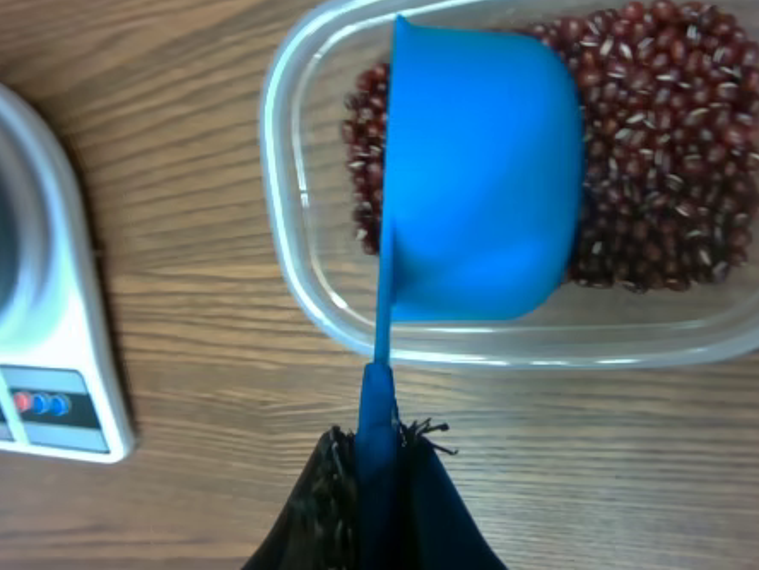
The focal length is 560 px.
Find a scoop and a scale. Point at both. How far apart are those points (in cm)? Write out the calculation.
Scoop: pixel (486, 118), depth ≈ 12.7 cm
Scale: pixel (26, 397), depth ≈ 31.7 cm
Difference in the image plane ≈ 25.8 cm
Depth difference = 31.7 - 12.7 = 19.0 cm
Distance = sqrt(difference in the image plane^2 + depth difference^2) = sqrt(25.8^2 + 19.0^2) = 32.0 cm
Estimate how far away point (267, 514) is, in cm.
30.6
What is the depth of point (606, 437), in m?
0.238
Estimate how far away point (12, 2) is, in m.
0.284
